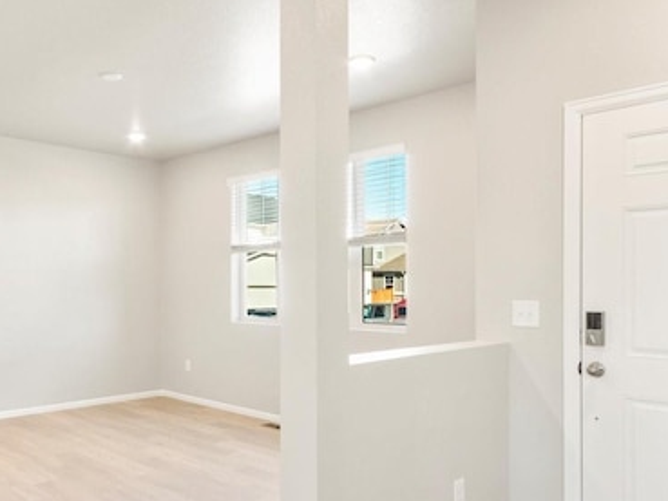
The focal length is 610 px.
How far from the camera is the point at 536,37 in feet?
9.90

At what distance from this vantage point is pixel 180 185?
22.3 ft

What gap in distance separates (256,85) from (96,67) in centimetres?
109

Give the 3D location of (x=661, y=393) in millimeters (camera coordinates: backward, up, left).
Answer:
(-2582, -586, -1308)

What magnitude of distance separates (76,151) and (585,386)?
539 centimetres

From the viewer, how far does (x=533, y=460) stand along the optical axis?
2.85 m

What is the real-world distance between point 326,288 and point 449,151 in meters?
2.93

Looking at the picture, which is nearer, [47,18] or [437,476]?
[437,476]

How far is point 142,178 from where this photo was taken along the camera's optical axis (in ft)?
22.4

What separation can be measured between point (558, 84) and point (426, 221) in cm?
191

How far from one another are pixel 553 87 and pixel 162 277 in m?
5.08

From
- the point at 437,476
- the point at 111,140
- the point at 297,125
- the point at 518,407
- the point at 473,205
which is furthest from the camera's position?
the point at 111,140

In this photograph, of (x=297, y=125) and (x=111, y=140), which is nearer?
(x=297, y=125)

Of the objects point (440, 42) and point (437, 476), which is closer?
point (437, 476)

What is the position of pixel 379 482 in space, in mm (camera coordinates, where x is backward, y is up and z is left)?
(-2152, -831, -159)

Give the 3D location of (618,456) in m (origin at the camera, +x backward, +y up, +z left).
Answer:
(-2.65, -0.88, -1.19)

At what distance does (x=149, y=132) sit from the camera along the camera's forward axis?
5686mm

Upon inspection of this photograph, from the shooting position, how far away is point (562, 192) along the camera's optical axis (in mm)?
2881

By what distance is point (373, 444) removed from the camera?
2.14 m

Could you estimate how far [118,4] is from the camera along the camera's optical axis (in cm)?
315

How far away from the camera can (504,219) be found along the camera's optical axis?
10.0 feet

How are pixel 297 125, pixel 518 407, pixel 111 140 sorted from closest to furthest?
pixel 297 125
pixel 518 407
pixel 111 140

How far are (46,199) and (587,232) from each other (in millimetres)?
5086
